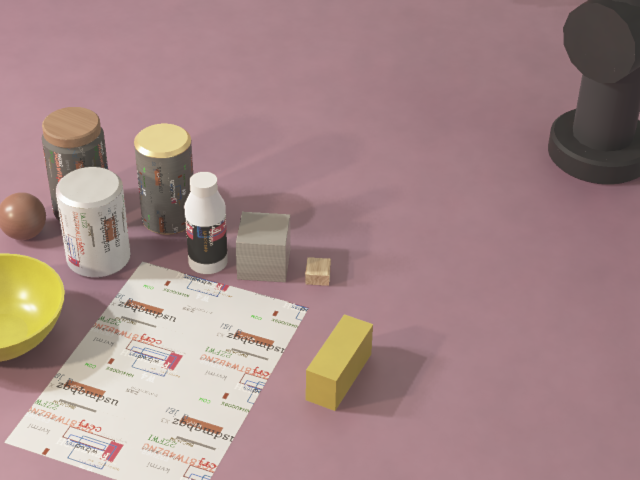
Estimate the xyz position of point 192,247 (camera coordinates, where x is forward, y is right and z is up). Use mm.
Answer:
(1400, -146, -9)

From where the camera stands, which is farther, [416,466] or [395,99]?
[395,99]

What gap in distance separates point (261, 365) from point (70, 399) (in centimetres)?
20.3

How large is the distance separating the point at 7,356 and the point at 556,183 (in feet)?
2.361

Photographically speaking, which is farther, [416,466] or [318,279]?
[318,279]

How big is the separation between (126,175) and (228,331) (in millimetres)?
318

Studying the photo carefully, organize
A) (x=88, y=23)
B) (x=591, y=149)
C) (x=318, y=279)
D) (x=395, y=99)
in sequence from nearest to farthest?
1. (x=318, y=279)
2. (x=591, y=149)
3. (x=395, y=99)
4. (x=88, y=23)

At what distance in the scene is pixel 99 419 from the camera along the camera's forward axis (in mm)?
1245

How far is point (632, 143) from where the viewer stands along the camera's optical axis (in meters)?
1.573

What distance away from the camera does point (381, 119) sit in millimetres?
1668

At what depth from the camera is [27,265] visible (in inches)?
53.45

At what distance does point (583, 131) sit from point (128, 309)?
0.621m

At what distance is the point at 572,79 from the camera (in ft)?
5.750

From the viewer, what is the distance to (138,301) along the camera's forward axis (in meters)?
1.381

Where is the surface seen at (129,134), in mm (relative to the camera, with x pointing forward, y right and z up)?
(1631, -254, 141)

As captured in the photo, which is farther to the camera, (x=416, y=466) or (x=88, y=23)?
(x=88, y=23)

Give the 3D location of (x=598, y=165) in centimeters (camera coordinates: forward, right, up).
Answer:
(154.1, 35.1, 9.4)

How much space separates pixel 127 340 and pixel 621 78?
65.6 centimetres

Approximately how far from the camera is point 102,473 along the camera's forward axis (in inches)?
46.94

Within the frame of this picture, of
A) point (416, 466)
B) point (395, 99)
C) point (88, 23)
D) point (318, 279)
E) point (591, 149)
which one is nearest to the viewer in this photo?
point (416, 466)

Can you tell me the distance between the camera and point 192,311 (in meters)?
1.370

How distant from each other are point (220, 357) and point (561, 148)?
54.4 cm

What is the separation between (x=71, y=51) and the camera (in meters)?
1.790
